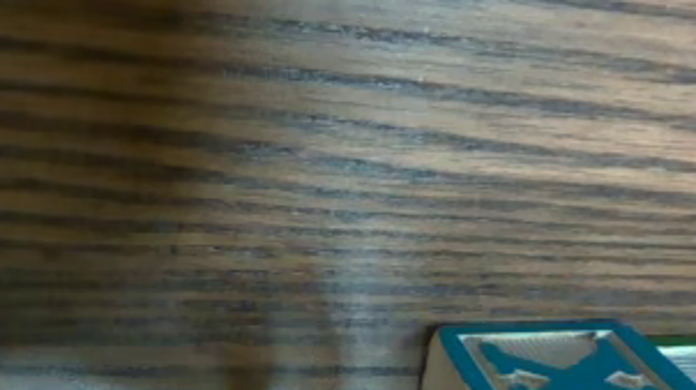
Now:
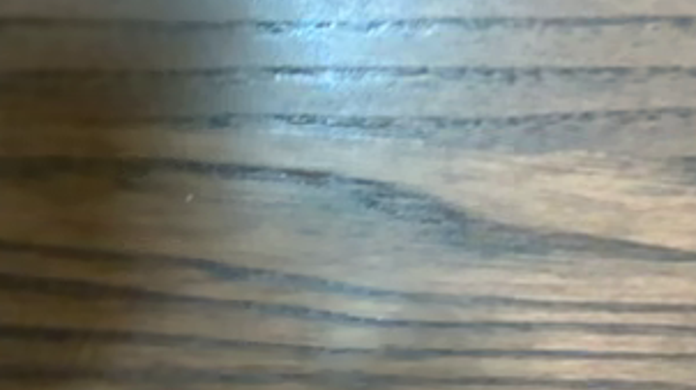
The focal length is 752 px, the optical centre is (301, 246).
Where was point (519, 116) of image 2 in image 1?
out of view
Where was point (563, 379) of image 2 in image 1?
out of view
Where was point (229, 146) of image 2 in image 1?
out of view
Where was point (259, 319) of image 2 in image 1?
out of view
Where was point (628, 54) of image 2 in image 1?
out of view
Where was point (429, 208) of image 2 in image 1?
out of view
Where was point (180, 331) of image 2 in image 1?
out of view
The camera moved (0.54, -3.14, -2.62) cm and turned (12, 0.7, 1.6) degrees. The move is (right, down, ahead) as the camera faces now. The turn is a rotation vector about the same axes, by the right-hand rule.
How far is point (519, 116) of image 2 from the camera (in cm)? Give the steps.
Same point in image 1: out of view, so can't triangulate
Depth by eye ≈ 11.0 cm
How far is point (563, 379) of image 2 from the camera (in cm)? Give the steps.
Same point in image 1: out of view, so can't triangulate
Depth by eye ≈ 12.1 cm
